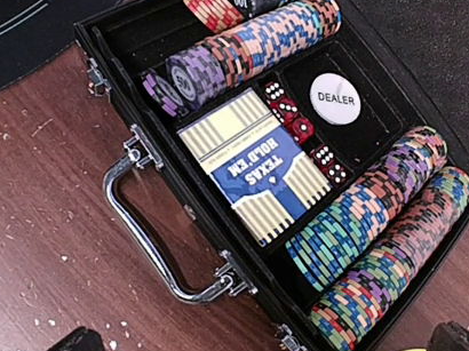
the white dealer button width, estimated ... 4.7 centimeters
